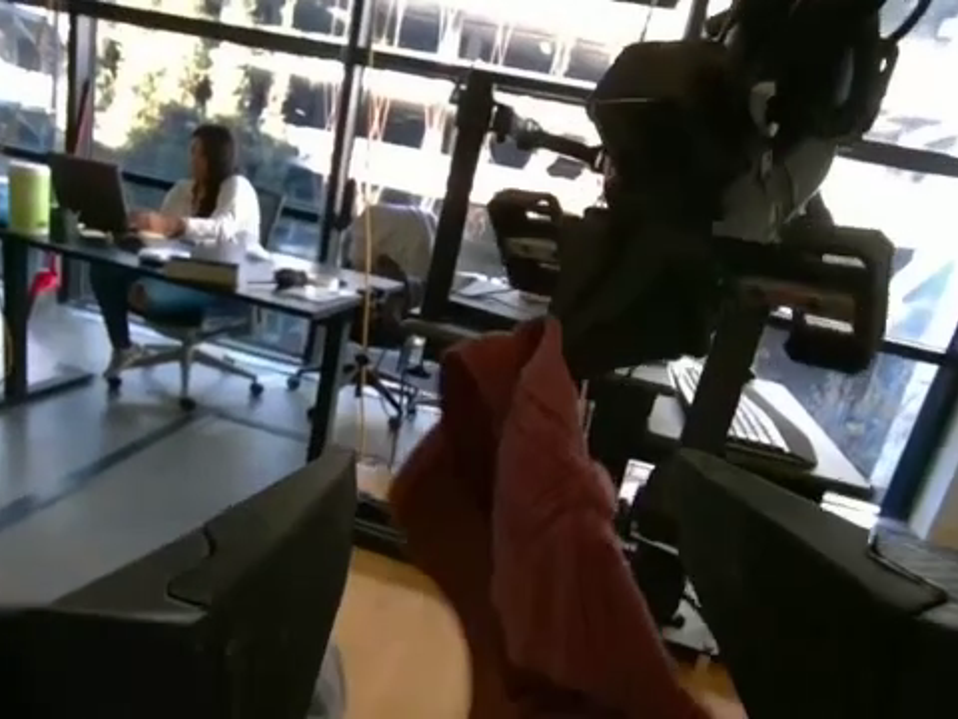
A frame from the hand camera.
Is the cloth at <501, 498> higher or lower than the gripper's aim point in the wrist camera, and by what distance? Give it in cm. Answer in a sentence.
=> The TCP, moving up or down in the tool frame to center on the cloth at <501, 498>, needs to go 6.6 centimeters down.
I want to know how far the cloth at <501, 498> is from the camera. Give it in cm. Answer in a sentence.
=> Measured from the camera, the cloth at <501, 498> is 22.7 centimeters away.
